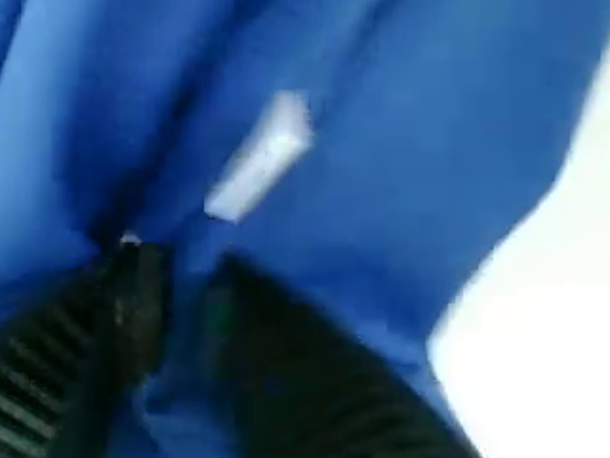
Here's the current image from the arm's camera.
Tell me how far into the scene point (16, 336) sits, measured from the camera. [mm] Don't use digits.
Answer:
one hundred five millimetres
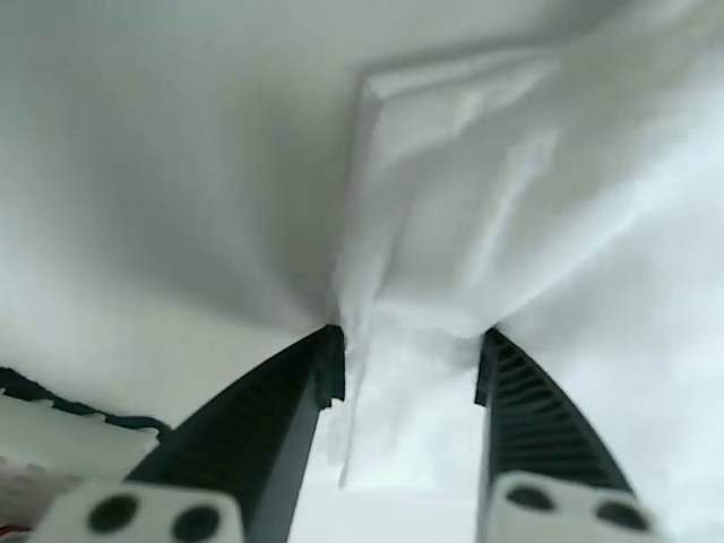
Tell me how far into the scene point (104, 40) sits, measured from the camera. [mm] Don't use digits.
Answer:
eighty-five millimetres
